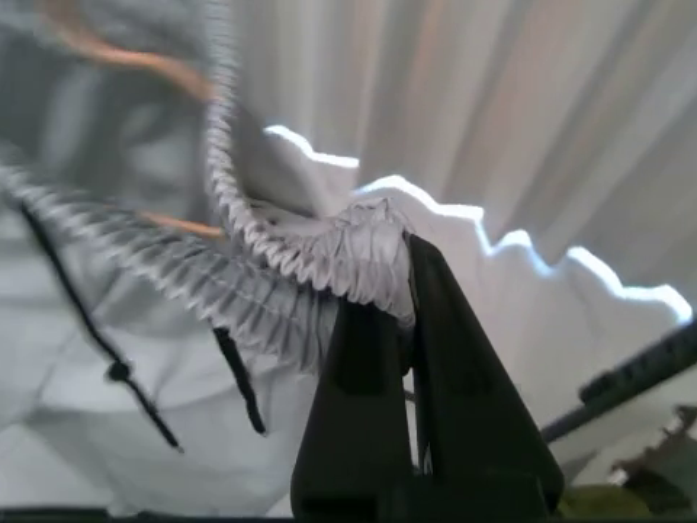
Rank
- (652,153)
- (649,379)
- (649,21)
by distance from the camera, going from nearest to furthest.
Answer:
1. (649,379)
2. (649,21)
3. (652,153)

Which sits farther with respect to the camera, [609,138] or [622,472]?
[609,138]

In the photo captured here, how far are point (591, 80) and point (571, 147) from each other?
0.164m

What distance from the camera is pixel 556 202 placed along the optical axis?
1.179 meters

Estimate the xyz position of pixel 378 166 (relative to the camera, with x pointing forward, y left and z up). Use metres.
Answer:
(1.355, -0.086, 0.274)

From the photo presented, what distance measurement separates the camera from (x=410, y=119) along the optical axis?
1231 millimetres

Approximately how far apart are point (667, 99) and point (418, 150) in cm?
58.7

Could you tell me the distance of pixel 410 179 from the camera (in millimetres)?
1389

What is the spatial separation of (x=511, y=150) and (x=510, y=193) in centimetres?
12.1

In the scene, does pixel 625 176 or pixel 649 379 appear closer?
pixel 649 379

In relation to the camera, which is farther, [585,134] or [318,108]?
[318,108]

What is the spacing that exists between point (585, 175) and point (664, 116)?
0.696ft

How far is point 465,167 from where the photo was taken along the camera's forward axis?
124.8cm

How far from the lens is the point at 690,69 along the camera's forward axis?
828 millimetres

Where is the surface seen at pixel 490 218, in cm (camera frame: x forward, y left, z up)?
(131.0, -39.7, 12.0)

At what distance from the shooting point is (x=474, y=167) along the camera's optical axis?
4.065 ft

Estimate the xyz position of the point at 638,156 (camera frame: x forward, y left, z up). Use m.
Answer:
(0.967, -0.608, 0.221)

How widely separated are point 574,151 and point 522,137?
121 mm

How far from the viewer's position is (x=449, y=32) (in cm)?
100.0

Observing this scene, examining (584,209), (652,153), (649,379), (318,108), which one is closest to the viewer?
(649,379)

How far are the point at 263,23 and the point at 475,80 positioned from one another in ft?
1.858

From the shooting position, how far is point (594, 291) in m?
1.289

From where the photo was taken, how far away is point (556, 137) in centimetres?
102.6
